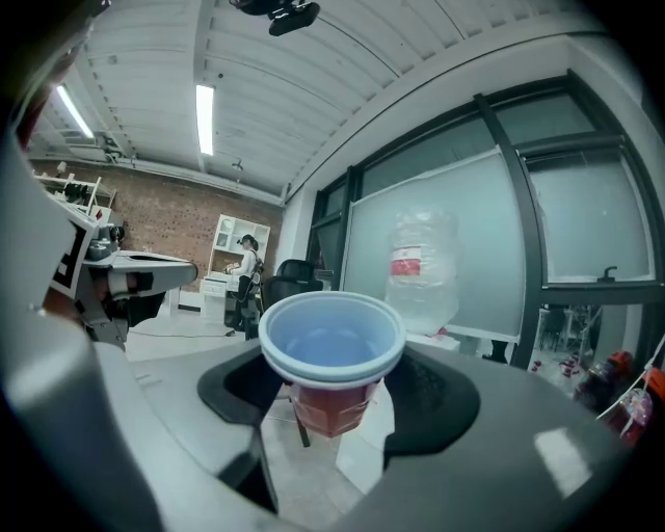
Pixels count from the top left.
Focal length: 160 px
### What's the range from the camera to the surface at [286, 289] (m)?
1.12

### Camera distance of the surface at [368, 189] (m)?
1.81

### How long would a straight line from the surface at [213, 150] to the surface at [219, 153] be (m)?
0.58

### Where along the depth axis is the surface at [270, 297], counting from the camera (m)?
1.07

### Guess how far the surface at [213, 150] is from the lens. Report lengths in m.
1.56

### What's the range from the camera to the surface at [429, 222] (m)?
0.46

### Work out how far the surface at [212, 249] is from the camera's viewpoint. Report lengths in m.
2.39

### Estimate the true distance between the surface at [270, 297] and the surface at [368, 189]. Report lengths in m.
1.62

